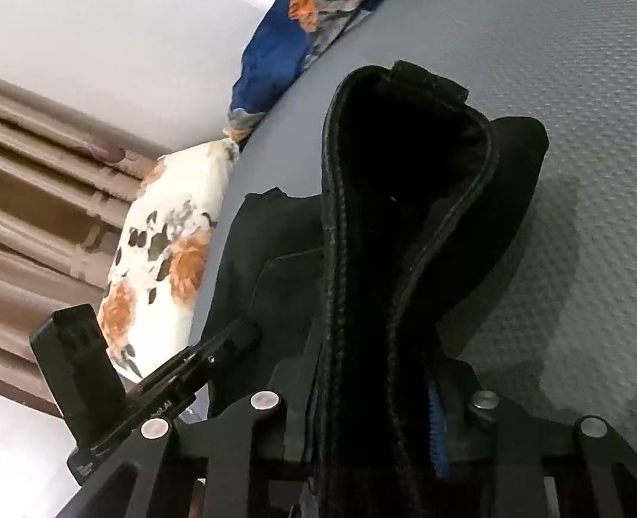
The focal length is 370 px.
Prompt: What's the z-distance of the point at 615,279 from the camera, in cm? Number only.
Response: 10.1

Prompt: I want to know how far the point at 190,62 is from the camera. In cm, please. Number only.
Response: 71.7

Prompt: Between the point at 353,331 and the point at 218,226, how much farther out is the latter, in cm? Number only.
Response: 65.7

Prompt: What's the range from the camera to the point at 350,53, in cm? Number only.
Response: 41.6

